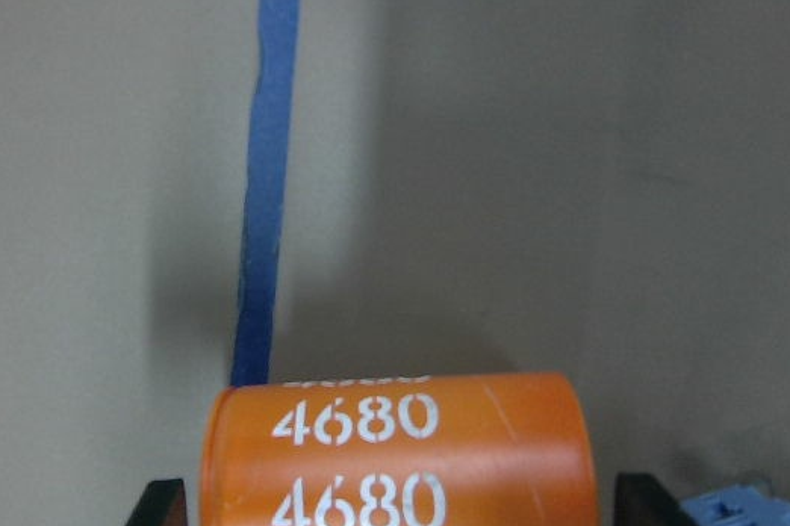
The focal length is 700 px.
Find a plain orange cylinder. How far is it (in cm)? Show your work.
Position in the image: (391, 484)
Opposite edges: (200, 491), (593, 479)
Apparent span = √((593 − 200)² + (491 − 479)²) = 393 px
True span ≈ 7.9 cm
Distance = focal length × true span / apparent span = 700 × 7.9 / 393 = 14.1 cm
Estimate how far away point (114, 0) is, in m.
0.17
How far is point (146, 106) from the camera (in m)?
0.18
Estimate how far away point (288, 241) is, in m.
0.18
